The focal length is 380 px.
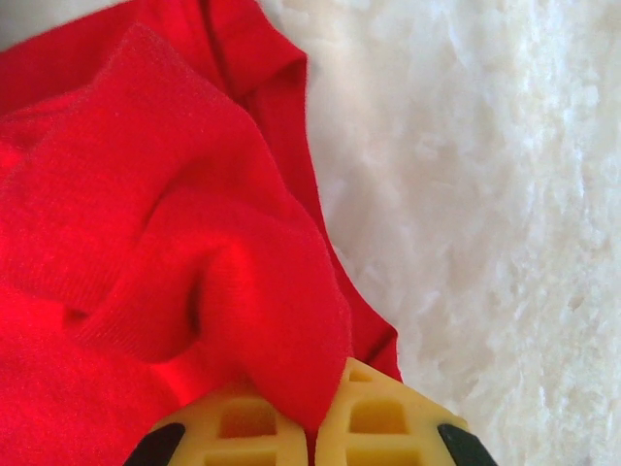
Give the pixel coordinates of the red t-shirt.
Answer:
[176, 244]

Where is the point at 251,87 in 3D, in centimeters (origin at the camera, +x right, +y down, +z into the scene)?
(-2.2, -5.7, 14.5)

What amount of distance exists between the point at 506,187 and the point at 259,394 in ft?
0.667

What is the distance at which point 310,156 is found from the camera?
0.541 feet

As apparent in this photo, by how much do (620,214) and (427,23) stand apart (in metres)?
0.220

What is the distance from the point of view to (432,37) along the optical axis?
0.595 ft

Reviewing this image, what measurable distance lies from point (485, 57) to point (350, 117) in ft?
0.292

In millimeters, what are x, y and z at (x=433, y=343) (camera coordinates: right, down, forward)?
(70, 61, 218)

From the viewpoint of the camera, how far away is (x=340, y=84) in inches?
6.49

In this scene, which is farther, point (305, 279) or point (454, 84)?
point (454, 84)

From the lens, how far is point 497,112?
0.684 feet

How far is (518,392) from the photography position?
26.5 centimetres

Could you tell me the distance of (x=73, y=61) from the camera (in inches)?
4.67

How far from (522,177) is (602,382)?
215mm

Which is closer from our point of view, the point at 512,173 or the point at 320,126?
the point at 320,126

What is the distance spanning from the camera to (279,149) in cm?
15.4

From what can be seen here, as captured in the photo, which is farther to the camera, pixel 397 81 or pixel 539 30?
pixel 539 30

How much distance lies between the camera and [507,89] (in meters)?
0.209
